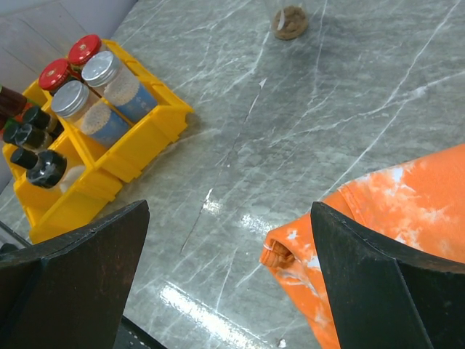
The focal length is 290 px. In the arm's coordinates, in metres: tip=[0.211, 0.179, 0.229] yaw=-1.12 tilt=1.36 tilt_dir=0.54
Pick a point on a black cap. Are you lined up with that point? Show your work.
Black cap: pixel (23, 158)
Going straight down, the gripper lands at: (296, 262)
Offset right in the picture ~ -0.347 m
Offset up in the picture ~ 0.141 m
Picture right, in the arm's axes = (cos(yaw), sin(yaw)) = (cos(-1.12), sin(-1.12)) = (0.436, -0.900)
Picture up, in the arm's axes = (-sin(yaw), cos(yaw)) = (0.900, 0.436)
Move = offset right * picture right + offset up * picture up = -0.347 * (0.436, -0.900) + 0.141 * (0.900, 0.436) = (-0.024, 0.374) m
Target = tip + move = (0.211, 0.179) + (-0.024, 0.374) = (0.187, 0.553) m
Length of the move = sqrt((-0.024)**2 + 0.374**2) = 0.375 m
Lined up (within 0.02 m)? 0.375 >= 0.02, so no
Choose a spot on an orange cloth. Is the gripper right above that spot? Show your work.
Orange cloth: pixel (410, 201)
Going straight down, the gripper lands at: (296, 262)
Offset right in the picture ~ 0.119 m
Offset up in the picture ~ 0.056 m
Picture right, in the arm's axes = (cos(yaw), sin(yaw)) = (cos(-1.12), sin(-1.12)) = (0.436, -0.900)
Picture up, in the arm's axes = (-sin(yaw), cos(yaw)) = (0.900, 0.436)
Move = offset right * picture right + offset up * picture up = 0.119 * (0.436, -0.900) + 0.056 * (0.900, 0.436) = (0.102, -0.083) m
Target = tip + move = (0.211, 0.179) + (0.102, -0.083) = (0.313, 0.096) m
Length of the move = sqrt(0.102**2 + (-0.083)**2) = 0.132 m
Lined up (within 0.02 m)? 0.132 >= 0.02, so no
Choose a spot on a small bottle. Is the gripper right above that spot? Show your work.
Small bottle: pixel (105, 74)
Going straight down, the gripper lands at: (296, 262)
Offset right in the picture ~ -0.230 m
Offset up in the picture ~ 0.255 m
Picture right, in the arm's axes = (cos(yaw), sin(yaw)) = (cos(-1.12), sin(-1.12)) = (0.436, -0.900)
Picture up, in the arm's axes = (-sin(yaw), cos(yaw)) = (0.900, 0.436)
Move = offset right * picture right + offset up * picture up = -0.230 * (0.436, -0.900) + 0.255 * (0.900, 0.436) = (0.129, 0.318) m
Target = tip + move = (0.211, 0.179) + (0.129, 0.318) = (0.340, 0.497) m
Length of the move = sqrt(0.129**2 + 0.318**2) = 0.343 m
Lined up (within 0.02 m)? 0.343 >= 0.02, so no
